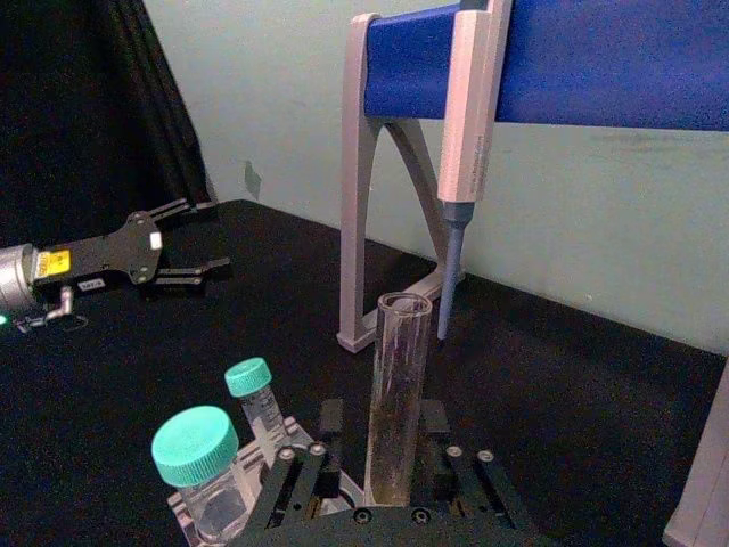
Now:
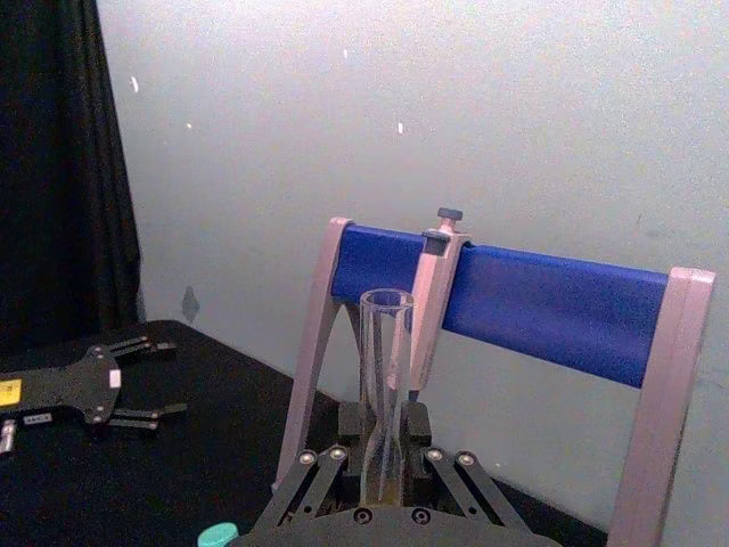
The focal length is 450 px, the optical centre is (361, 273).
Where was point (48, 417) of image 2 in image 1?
[101, 282]
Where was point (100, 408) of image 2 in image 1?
[144, 269]
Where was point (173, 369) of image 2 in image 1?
[242, 242]
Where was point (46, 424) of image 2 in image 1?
[101, 289]
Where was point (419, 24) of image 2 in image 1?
out of view
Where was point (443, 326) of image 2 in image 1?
[497, 117]
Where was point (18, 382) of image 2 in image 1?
[67, 252]
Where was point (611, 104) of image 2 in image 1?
out of view
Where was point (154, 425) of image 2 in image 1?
[198, 280]
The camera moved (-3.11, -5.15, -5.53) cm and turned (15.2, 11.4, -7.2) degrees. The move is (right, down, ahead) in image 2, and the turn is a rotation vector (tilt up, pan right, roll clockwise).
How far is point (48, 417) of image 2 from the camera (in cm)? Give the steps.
Same point in image 1: (101, 282)
Lens distortion: small
Without the rotation = (101, 282) rotated by (-15.2, -11.4, 7.2) degrees = (-56, 370)
Disparity in x = -56 - 48 = -104 px
Pixels from centre = -56 - 361 = -417 px
Depth = (focal length × move right - pixels from centre × move ahead) / disparity = (450 × (-3.11) - (-417) × (-5.53)) / (-104) = (-1399.5 - 2306.01) / (-104) = -3705.51 / (-104) = 35.6 cm
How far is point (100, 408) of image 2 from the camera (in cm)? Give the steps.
Same point in image 1: (144, 269)
Lens distortion: small
Without the rotation = (144, 269) rotated by (-15.2, -11.4, 7.2) degrees = (6, 360)
Disparity in x = 6 - 100 = -94 px
Pixels from centre = 6 - 361 = -355 px
Depth = (focal length × move right - pixels from centre × move ahead) / disparity = (450 × (-3.11) - (-355) × (-5.53)) / (-94) = (-1399.5 - 1963.15) / (-94) = -3362.65 / (-94) = 35.8 cm
